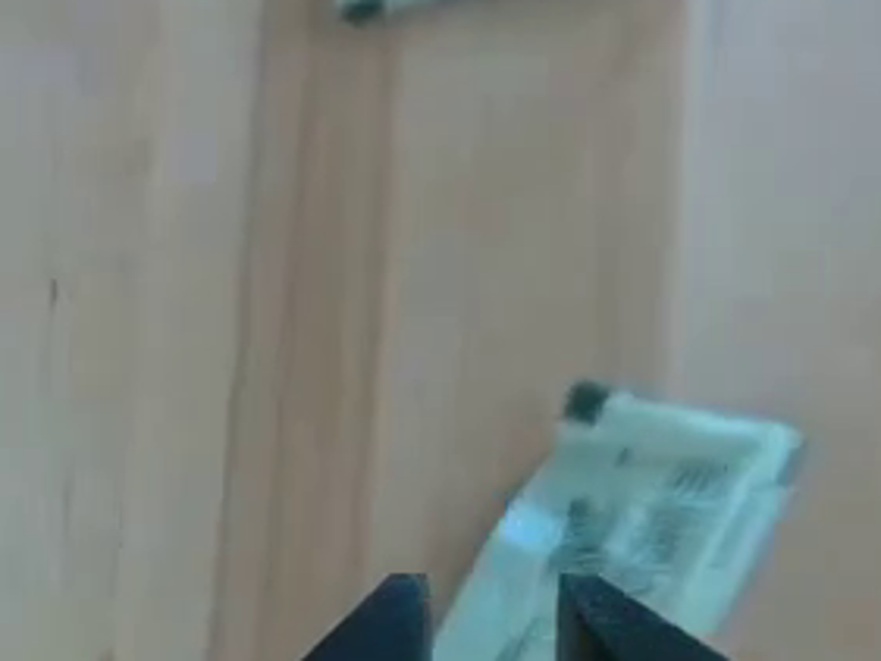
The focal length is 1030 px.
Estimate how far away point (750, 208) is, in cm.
14.7
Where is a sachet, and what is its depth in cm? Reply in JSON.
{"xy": [518, 650], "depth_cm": 14.7}
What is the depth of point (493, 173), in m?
0.158
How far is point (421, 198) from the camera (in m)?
0.161
